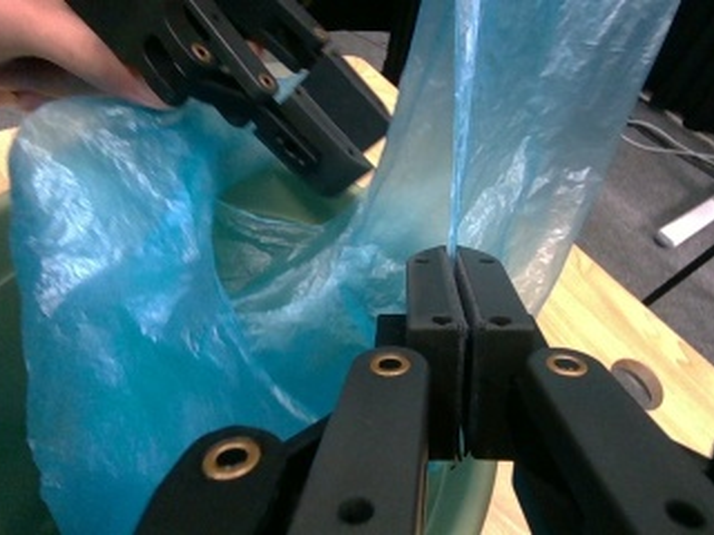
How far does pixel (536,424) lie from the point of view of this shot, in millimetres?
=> 64 millimetres
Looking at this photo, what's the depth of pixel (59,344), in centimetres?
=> 15.7 centimetres
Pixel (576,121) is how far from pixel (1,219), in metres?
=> 0.211 metres
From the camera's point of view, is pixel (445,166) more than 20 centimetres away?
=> No
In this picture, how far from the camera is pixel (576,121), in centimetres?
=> 13.1 centimetres
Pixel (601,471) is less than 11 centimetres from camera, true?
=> Yes
